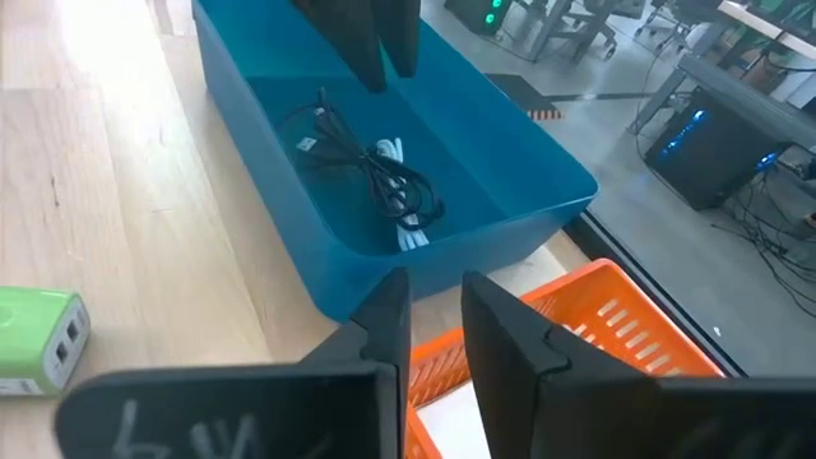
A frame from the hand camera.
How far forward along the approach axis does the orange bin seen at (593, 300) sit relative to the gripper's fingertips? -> 4.2 in forward.
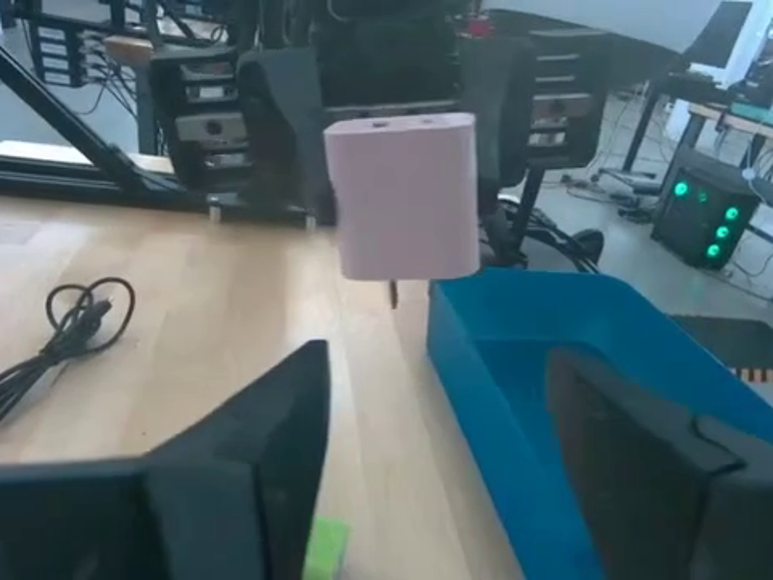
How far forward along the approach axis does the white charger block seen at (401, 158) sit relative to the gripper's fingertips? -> 1.8 in forward.
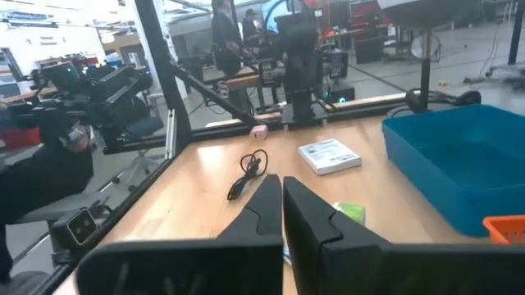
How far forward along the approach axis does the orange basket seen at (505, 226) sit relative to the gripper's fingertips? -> 4.0 in forward.
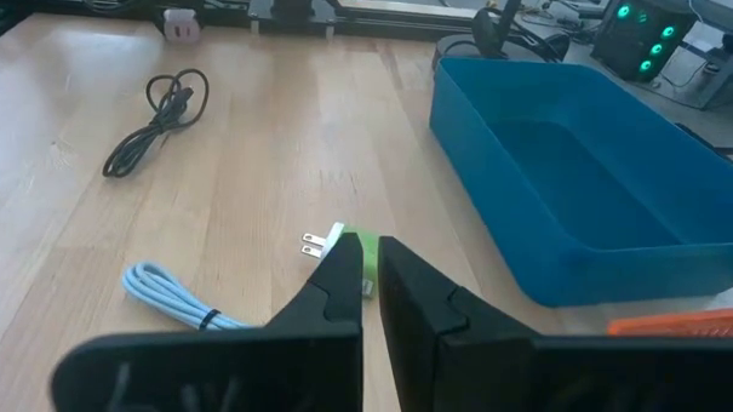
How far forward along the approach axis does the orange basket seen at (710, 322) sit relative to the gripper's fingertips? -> 2.9 in forward.
